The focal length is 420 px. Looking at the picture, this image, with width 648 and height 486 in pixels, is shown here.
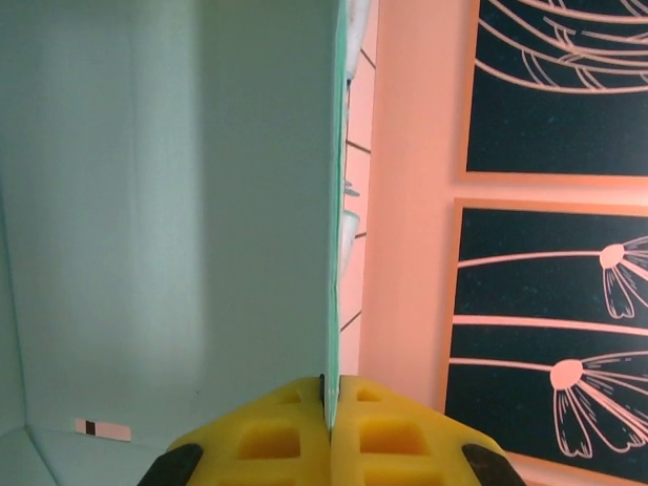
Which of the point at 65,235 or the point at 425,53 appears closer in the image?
the point at 65,235

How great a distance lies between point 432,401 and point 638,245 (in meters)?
0.306

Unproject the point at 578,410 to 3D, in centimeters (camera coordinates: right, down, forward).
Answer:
(30.5, 20.1, 49.3)

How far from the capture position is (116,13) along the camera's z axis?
11.6 cm

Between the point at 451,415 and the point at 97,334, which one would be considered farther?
the point at 451,415

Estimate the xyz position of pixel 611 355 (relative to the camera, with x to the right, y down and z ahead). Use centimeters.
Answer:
(33.2, 13.0, 47.6)

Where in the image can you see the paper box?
[172,202]

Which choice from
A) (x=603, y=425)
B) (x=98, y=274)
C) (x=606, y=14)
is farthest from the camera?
(x=603, y=425)

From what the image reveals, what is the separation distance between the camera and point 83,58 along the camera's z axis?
0.120 m

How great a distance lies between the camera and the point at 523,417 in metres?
0.514

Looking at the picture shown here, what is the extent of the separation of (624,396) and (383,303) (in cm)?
29.5

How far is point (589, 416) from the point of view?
49.0cm

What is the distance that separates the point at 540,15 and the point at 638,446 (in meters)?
0.507

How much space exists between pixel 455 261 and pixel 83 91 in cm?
47.3

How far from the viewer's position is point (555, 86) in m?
0.472

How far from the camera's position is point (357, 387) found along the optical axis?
8.3cm

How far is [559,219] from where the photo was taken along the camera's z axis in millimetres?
483

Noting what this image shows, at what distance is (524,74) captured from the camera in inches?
18.94
